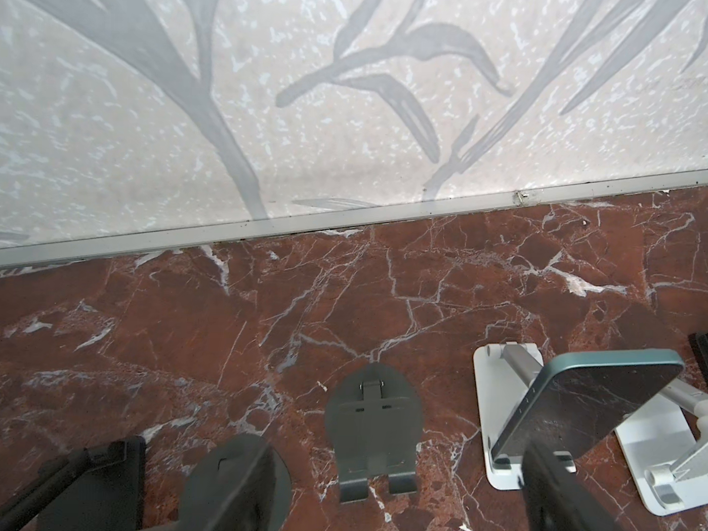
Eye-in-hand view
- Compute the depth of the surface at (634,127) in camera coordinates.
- 34.6 cm
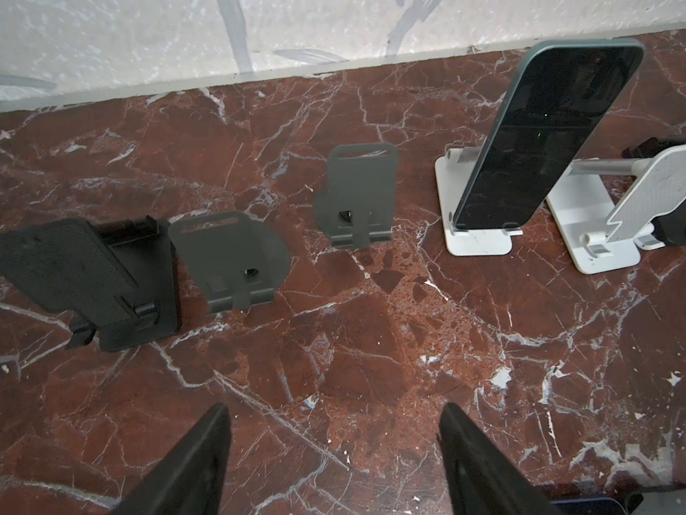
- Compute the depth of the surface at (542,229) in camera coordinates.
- 31.1 cm
